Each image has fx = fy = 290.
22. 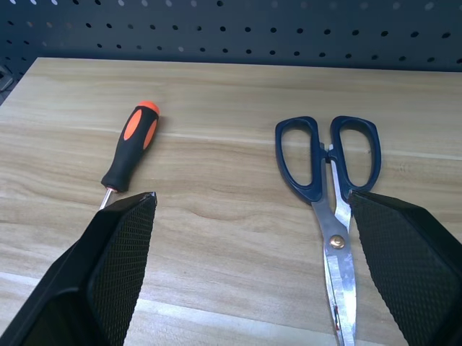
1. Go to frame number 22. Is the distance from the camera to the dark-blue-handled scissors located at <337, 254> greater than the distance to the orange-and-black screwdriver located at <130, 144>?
No.
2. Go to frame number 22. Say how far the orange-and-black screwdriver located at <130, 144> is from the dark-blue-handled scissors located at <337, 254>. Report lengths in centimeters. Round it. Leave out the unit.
19
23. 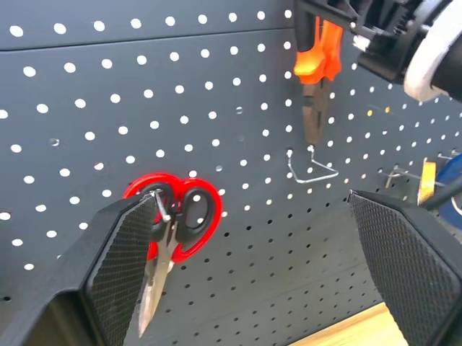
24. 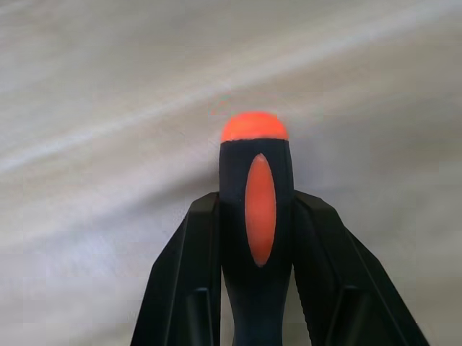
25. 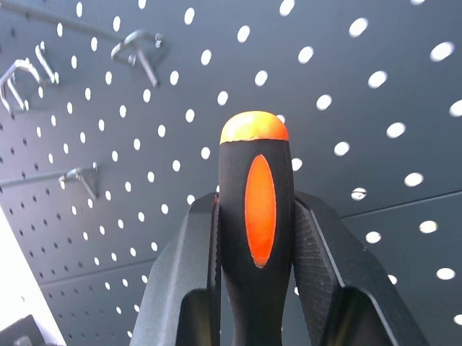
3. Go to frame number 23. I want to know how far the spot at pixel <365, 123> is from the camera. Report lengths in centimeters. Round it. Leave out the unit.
29
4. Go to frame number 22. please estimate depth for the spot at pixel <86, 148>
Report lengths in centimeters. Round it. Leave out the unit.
27
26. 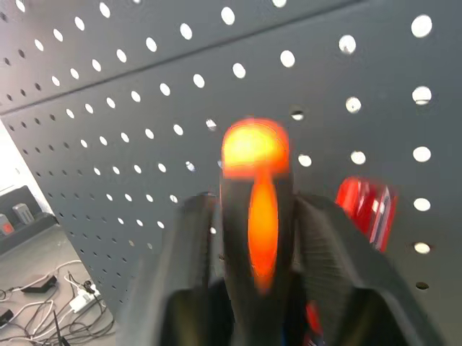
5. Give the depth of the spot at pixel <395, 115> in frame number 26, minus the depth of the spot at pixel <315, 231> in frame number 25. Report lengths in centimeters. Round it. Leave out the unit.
5
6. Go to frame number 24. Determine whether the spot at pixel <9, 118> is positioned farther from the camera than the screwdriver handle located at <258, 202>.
Yes.
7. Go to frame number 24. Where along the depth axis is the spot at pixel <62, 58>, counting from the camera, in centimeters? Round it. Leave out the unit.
12
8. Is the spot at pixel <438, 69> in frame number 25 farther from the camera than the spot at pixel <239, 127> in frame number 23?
No.
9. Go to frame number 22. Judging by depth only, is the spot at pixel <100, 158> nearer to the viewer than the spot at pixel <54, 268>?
No.
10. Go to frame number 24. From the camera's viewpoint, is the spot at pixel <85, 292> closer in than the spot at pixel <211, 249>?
No.
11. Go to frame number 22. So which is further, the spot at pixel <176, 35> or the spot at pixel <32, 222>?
spot at pixel <176, 35>
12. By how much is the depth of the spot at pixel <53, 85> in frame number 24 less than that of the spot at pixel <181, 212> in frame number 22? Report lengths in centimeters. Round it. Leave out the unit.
11
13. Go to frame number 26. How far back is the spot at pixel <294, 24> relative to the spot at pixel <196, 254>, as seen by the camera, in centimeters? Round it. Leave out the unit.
6
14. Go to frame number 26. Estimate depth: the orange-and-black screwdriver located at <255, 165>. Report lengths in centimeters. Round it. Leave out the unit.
8
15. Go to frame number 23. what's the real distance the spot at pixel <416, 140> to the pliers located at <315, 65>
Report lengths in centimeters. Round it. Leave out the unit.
20
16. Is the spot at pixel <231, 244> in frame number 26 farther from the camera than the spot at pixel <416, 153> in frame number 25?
No.
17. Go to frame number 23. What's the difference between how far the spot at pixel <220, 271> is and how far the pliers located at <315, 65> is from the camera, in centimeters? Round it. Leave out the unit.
10
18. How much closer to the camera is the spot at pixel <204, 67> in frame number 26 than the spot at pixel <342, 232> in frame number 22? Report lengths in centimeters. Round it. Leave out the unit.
5
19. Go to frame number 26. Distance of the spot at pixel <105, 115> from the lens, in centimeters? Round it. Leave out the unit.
19
